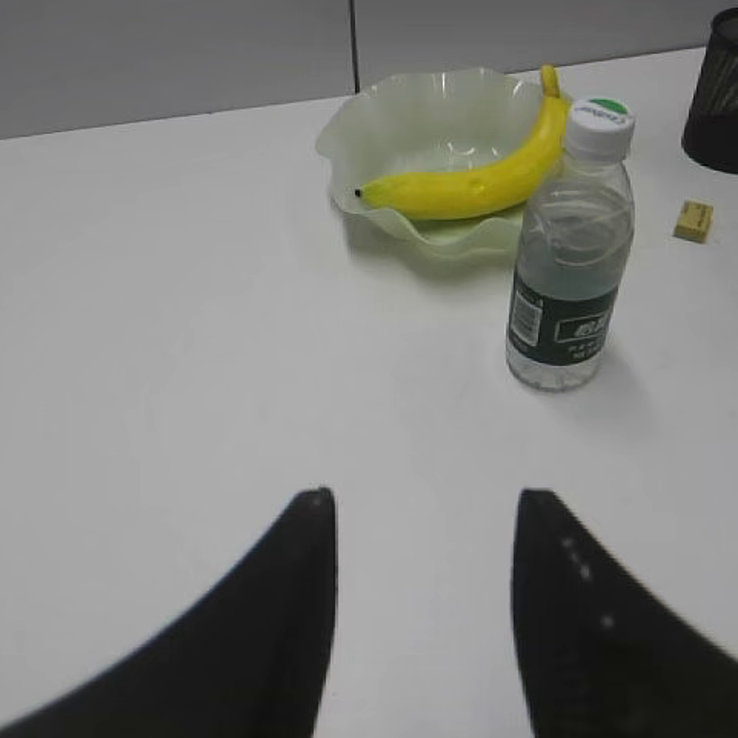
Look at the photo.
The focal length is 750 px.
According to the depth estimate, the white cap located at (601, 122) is 13.7 inches from the camera.
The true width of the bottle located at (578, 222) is 2.2 inches.
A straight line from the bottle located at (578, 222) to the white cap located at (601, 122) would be 1.9 inches long.
